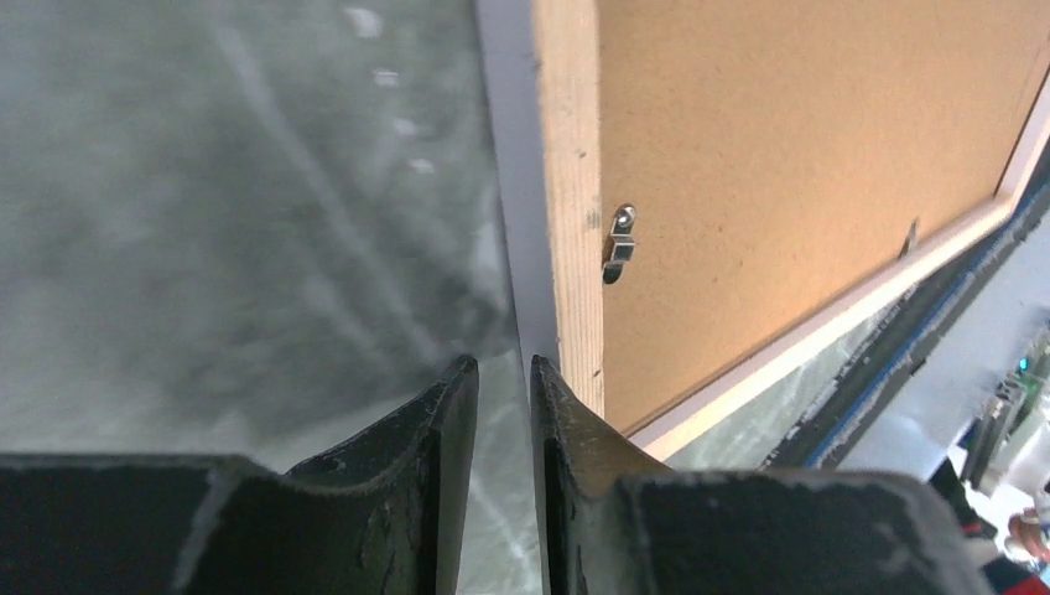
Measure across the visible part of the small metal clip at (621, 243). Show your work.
Actual size ≈ 2.4 cm
Edge pixels: (614, 281), (630, 204)
Apparent size = √((630 − 614)² + (281 − 204)²) = 79 px
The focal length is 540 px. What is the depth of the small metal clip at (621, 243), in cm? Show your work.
Depth = focal length × actual size / apparent size = 540 × 2.4 / 79 = 16.4 cm
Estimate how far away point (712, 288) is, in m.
0.201
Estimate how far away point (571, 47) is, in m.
0.114
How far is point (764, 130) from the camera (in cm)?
17.8
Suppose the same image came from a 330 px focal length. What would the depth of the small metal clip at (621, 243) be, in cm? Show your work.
Depth = focal length × actual size / apparent size = 330 × 2.4 / 79 = 10.0 cm
